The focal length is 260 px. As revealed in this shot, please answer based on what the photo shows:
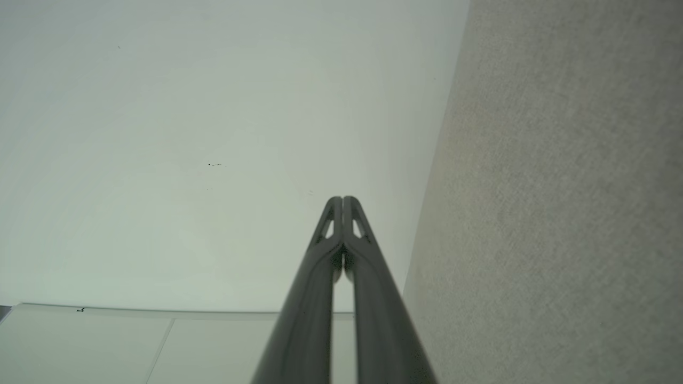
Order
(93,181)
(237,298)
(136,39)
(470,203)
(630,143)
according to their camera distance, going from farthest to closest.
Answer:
(237,298) > (93,181) > (136,39) > (470,203) > (630,143)

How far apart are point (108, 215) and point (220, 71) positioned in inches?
17.95

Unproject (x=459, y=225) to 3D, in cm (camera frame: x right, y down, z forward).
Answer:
(12.3, 3.7, 26.9)

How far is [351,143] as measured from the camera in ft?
1.720

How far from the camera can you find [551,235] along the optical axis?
0.514ft

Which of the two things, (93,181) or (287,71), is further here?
(93,181)

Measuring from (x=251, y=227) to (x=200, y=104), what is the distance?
297mm

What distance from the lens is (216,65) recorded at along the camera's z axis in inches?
17.81

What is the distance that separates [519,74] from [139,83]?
580 mm

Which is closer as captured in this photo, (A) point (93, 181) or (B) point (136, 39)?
(B) point (136, 39)

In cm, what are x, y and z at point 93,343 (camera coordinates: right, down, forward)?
(-71.2, 44.3, 70.6)

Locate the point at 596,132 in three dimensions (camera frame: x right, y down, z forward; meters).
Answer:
(0.131, -0.029, 0.128)

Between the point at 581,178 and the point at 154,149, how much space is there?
0.646 m

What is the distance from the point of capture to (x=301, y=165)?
0.546 m

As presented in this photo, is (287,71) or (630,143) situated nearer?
(630,143)

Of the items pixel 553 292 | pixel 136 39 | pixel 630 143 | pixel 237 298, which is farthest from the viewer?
pixel 237 298

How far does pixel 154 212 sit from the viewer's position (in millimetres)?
599

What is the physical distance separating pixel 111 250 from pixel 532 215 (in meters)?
0.878

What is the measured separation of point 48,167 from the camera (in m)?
0.538

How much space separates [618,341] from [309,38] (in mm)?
494

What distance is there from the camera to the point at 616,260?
0.119 meters

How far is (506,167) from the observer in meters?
0.196

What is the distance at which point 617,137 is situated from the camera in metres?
0.118
